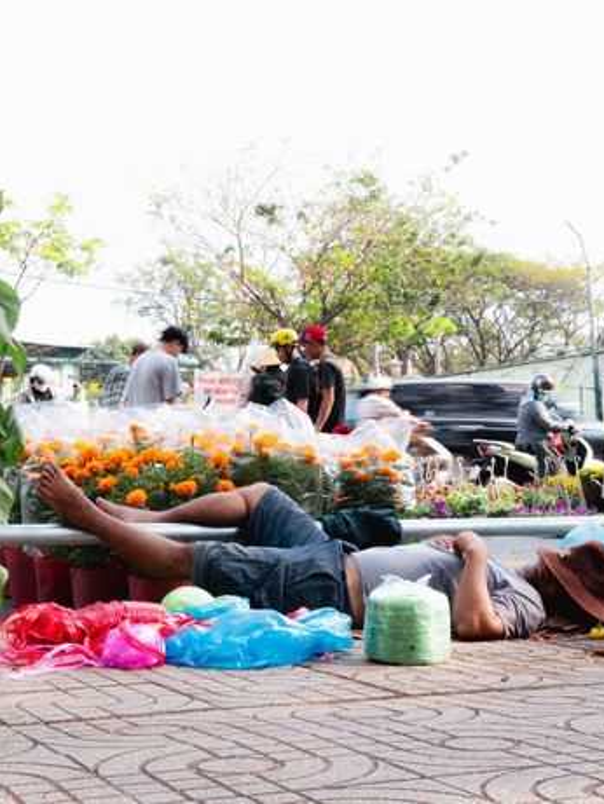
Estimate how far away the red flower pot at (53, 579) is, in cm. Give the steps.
Opposite edges: (53, 559), (54, 603)
True size ≈ 23.4 cm
Size in pixels = √((54 - 53)² + (603 - 559)²) = 44 px
Focal length ≈ 1270 px
Distance = focal length · true size / size in pixels = 1270 · 23.4 / 44 = 675.4 cm
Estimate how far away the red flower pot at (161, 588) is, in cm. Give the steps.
Opposite edges: (129, 575), (187, 584)
True size ≈ 28.5 cm
Size in pixels = √((187 - 129)² + (584 - 575)²) = 59 px
Distance = focal length · true size / size in pixels = 1270 · 28.5 / 59 = 613.5 cm
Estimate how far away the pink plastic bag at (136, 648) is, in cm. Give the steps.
Opposite edges: (101, 646), (164, 646)
True size ≈ 25.2 cm
Size in pixels = 164 - 101 = 63 px
Distance = focal length · true size / size in pixels = 1270 · 25.2 / 63 = 508.0 cm
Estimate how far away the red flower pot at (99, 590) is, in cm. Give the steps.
Opposite edges: (71, 588), (128, 588)
True size ≈ 28.9 cm
Size in pixels = 128 - 71 = 57 px
Distance = focal length · true size / size in pixels = 1270 · 28.9 / 57 = 643.9 cm
